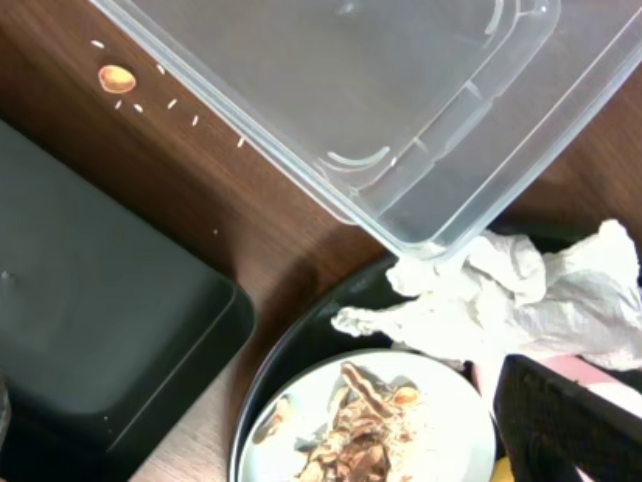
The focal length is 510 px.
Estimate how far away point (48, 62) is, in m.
0.29
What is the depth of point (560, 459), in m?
0.08
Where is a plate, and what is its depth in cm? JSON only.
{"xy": [457, 443], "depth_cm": 36.6}
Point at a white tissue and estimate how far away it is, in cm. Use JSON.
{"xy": [509, 299], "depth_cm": 31.7}
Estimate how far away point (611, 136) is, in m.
0.34
